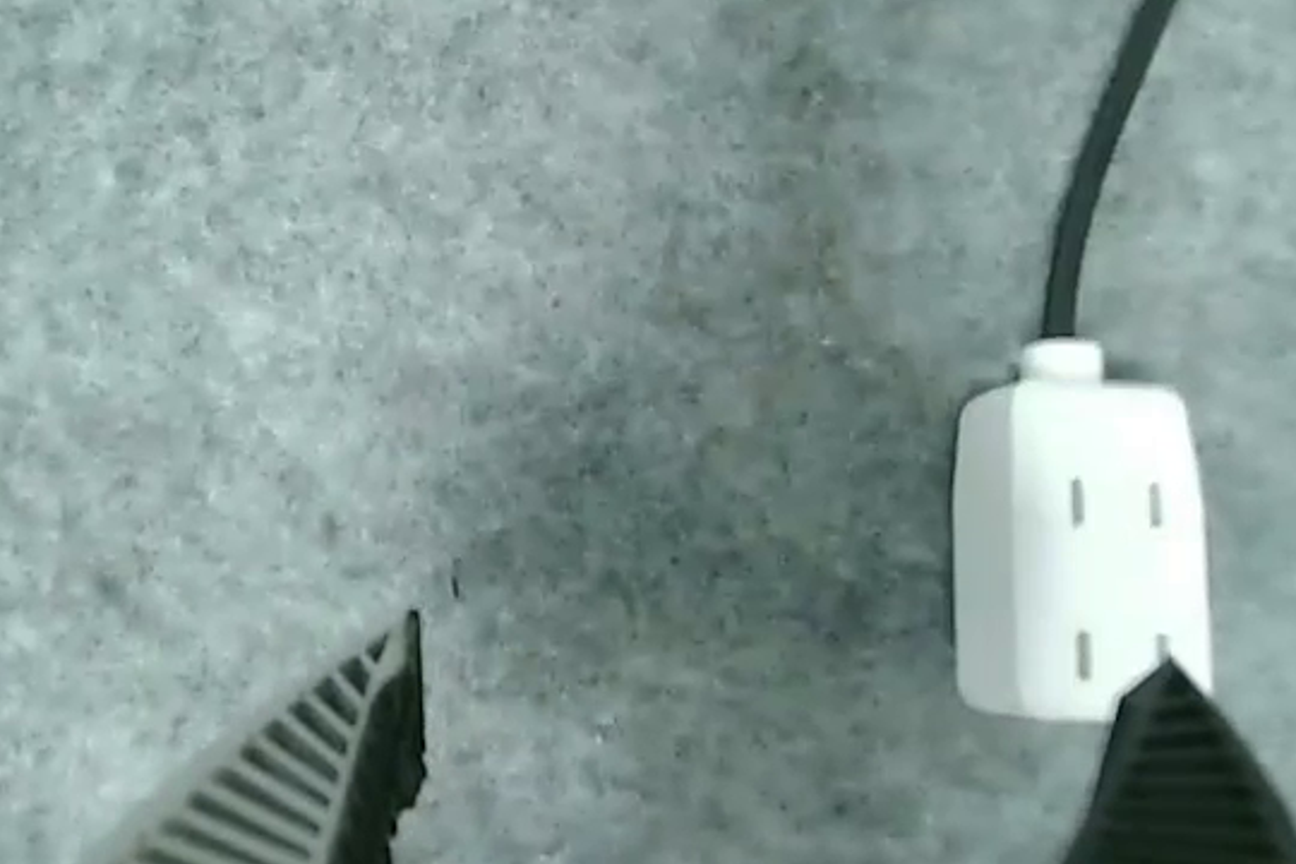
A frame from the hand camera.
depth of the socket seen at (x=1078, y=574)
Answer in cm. 15.4 centimetres
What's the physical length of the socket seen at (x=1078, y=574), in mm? 58 millimetres
